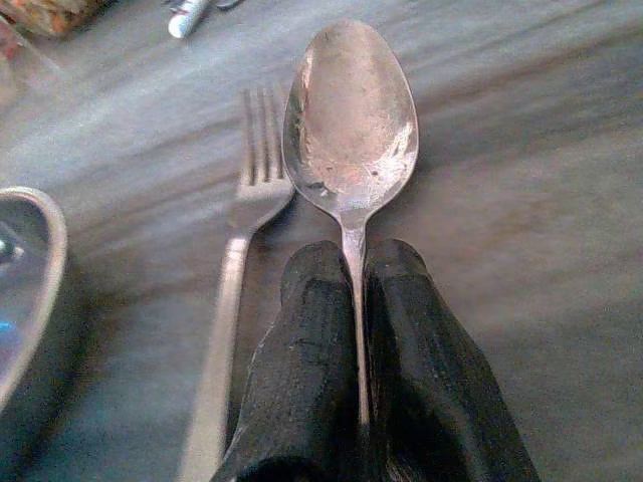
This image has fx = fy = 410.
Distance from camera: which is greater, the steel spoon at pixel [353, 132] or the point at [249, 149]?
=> the point at [249, 149]
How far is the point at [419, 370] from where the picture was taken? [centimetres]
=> 6.1 centimetres
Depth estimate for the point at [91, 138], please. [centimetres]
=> 21.5 centimetres
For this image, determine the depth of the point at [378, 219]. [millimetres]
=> 114 millimetres
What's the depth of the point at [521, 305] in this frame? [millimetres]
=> 84 millimetres
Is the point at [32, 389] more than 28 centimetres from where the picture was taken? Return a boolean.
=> false
